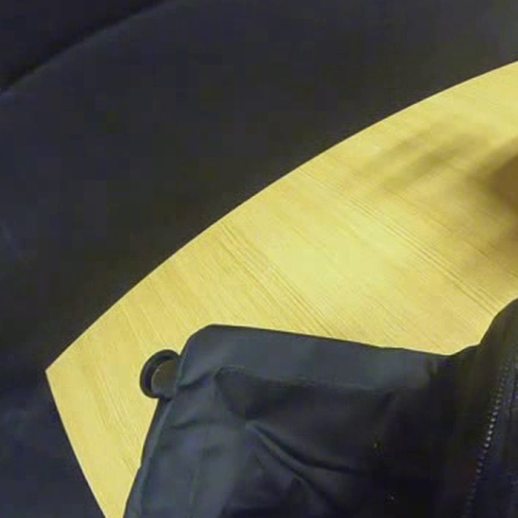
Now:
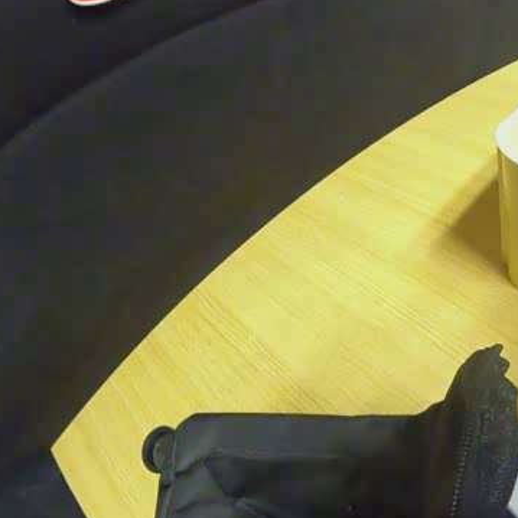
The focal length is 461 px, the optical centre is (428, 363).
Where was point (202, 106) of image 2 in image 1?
[261, 38]
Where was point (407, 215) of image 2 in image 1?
[442, 169]
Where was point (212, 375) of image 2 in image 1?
[227, 304]
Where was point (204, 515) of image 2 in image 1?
[203, 436]
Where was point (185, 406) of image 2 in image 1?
[196, 326]
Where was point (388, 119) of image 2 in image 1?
[433, 81]
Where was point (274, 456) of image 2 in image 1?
[287, 377]
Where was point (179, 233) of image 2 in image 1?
[215, 162]
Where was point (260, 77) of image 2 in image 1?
[320, 19]
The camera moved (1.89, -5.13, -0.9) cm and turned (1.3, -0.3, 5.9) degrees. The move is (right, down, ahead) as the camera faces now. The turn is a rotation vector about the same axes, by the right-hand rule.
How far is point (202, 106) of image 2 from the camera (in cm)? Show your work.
Same point in image 1: (261, 38)
Lens distortion: too large to triangulate
Estimated depth ≈ 32.2 cm
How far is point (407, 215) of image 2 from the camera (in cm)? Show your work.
Same point in image 1: (442, 169)
Lens distortion: too large to triangulate
Estimated depth ≈ 52.1 cm
